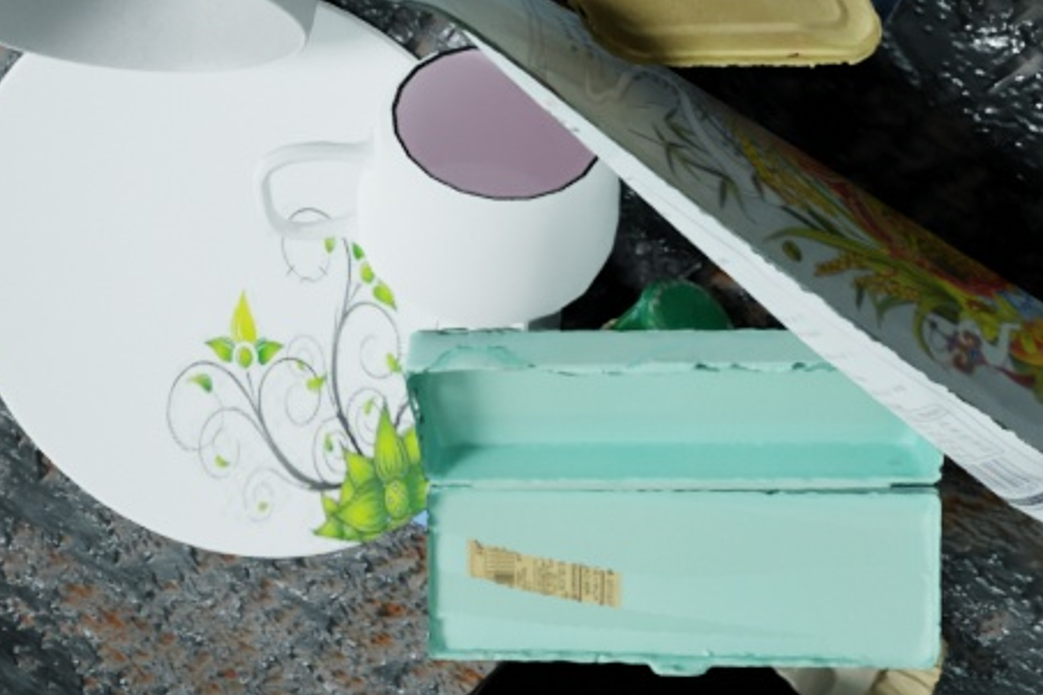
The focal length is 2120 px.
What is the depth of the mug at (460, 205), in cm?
71.0
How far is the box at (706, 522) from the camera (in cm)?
75.1
